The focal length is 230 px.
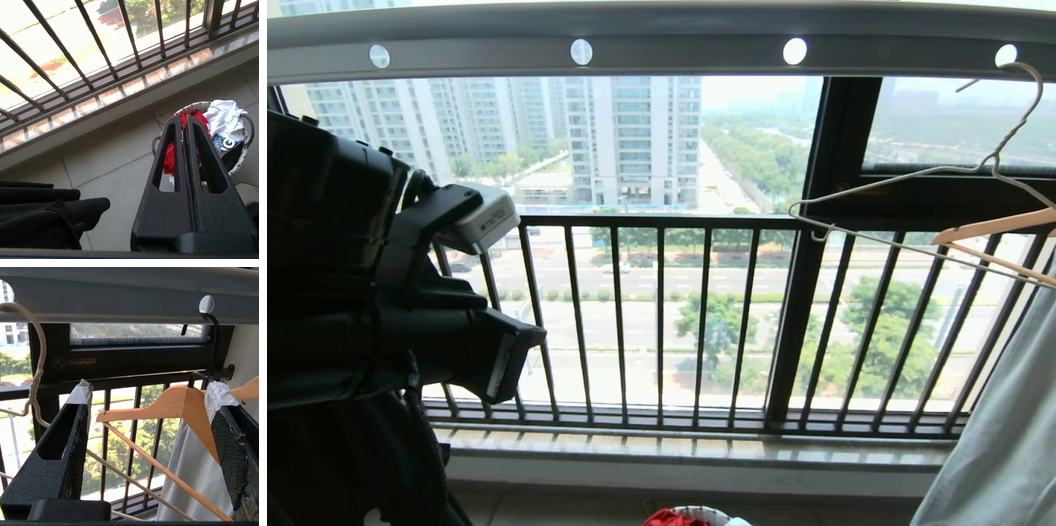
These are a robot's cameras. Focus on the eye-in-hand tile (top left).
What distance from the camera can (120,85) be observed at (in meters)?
1.266

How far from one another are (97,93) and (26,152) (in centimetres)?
53.1

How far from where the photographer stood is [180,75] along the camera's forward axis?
1.249 metres

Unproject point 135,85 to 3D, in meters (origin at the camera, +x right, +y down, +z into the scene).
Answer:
(0.031, -0.236, 1.259)

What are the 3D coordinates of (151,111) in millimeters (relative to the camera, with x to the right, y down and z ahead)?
(141, -117, 1492)

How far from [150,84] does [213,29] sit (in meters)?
0.460

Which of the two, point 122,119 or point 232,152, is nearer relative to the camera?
point 232,152

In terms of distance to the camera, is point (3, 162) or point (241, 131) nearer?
point (241, 131)

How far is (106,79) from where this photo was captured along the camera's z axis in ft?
4.114

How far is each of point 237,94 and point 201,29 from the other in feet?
1.475

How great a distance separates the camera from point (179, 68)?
1.248 meters

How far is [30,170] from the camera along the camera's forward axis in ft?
5.062

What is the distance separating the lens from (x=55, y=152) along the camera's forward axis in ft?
5.054

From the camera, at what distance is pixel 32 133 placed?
1268 millimetres

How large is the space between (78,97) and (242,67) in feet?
3.385

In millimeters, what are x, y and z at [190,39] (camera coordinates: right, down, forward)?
(333, -491, 1245)

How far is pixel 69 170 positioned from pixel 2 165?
35.6 cm

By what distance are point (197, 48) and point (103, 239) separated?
1173 millimetres

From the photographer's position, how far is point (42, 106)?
1.241 m

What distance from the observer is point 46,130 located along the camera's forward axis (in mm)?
1262

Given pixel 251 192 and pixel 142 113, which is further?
pixel 142 113
